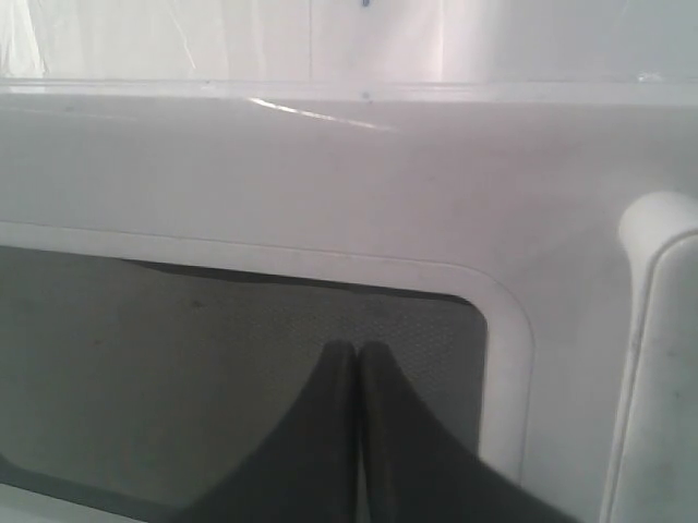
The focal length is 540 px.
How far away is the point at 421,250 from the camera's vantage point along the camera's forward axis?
0.476 ft

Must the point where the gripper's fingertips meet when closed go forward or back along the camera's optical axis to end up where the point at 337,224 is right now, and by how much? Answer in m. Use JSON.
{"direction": "forward", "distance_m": 0.031}

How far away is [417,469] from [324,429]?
0.017m

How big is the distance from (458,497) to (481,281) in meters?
0.086

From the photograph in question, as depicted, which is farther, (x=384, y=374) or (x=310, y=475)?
(x=384, y=374)

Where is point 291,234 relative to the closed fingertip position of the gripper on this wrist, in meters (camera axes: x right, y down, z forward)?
(-0.018, -0.034, 0.037)

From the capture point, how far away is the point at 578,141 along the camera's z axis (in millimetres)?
126

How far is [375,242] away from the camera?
0.489 ft

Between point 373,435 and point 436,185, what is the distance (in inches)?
2.93

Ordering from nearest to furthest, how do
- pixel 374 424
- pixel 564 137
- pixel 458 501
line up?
pixel 458 501 → pixel 374 424 → pixel 564 137

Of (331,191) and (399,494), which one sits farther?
(331,191)

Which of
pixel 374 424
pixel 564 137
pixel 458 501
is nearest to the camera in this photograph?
pixel 458 501

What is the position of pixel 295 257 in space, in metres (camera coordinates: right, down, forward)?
(-0.016, 0.006, 0.159)

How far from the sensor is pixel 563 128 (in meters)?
0.127

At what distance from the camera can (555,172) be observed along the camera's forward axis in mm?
129

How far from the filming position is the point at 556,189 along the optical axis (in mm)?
130

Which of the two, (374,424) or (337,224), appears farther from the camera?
(337,224)

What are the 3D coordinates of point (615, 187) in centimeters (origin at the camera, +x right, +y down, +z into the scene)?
(6.2, -1.1, 12.5)

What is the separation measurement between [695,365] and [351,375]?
7.0 cm

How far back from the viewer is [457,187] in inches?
5.42

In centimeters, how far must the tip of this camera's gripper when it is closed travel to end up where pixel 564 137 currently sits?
7.6

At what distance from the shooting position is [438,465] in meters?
0.069

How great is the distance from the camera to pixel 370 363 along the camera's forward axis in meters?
0.105

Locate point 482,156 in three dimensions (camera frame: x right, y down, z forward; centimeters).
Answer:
(3.4, -2.0, 13.4)
